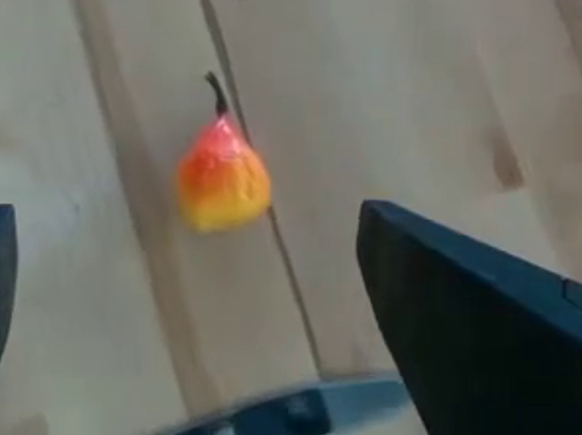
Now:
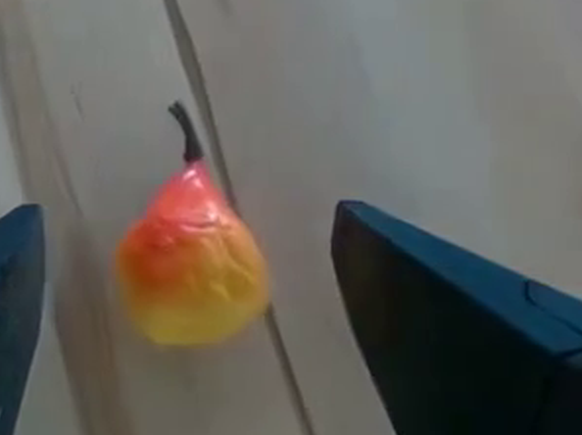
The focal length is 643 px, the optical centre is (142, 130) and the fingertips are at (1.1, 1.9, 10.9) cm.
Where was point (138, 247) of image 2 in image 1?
[191, 169]
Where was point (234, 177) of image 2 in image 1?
[247, 119]
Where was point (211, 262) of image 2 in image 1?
[238, 180]
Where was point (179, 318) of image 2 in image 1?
[216, 213]
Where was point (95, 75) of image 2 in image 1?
[152, 50]
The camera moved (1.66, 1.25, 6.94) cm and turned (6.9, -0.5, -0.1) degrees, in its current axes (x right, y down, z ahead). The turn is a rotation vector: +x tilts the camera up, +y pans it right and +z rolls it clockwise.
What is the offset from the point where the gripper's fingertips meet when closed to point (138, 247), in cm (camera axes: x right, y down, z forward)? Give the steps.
Same point in image 1: (191, 169)
Lens distortion: small
Without the rotation = (191, 169) rotated by (-6.9, 0.5, 0.1) degrees = (197, 248)
Shift in x = 197 - 138 = 59 px
Pixels from centre = 197 - 142 = 55 px
Depth = (focal length × move right - pixels from centre × move ahead) / shift = (643 × 1.66 - 55 × 6.94) / 59 = (1067.38 - 381.7) / 59 = 685.68 / 59 = 11.6 cm
Right of the camera = (x - centre x) × depth / focal length = (138 - 142) × 11.6 / 643 = -0.1 cm
Down from the camera = (y - centre y) × depth / focal length = (247 - 130) × 11.6 / 643 = 2.1 cm
From the fingertips = (right, down, depth) - fingertips = (-0.1, 2.1, 11.6) - (1.1, 1.9, 10.9) = (-1.2, 0.2, 0.7) cm
Would the fingertips close on that exact spot? maybe
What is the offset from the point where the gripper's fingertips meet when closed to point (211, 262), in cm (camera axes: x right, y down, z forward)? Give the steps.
Same point in image 1: (238, 180)
Lens distortion: small
Without the rotation = (238, 180) rotated by (-6.9, 0.5, 0.1) degrees = (245, 259)
Shift in x = 245 - 211 = 34 px
Pixels from centre = 245 - 142 = 103 px
Depth = (focal length × move right - pixels from centre × move ahead) / shift = (643 × 1.66 - 103 × 6.94) / 34 = (1067.38 - 714.82) / 34 = 352.56 / 34 = 10.4 cm
Right of the camera = (x - centre x) × depth / focal length = (211 - 142) × 10.4 / 643 = 1.1 cm
Down from the camera = (y - centre y) × depth / focal length = (262 - 130) × 10.4 / 643 = 2.1 cm
From the fingertips = (right, down, depth) - fingertips = (1.1, 2.1, 10.4) - (1.1, 1.9, 10.9) = (0.0, 0.2, -0.5) cm
Would the fingertips close on that exact spot? yes
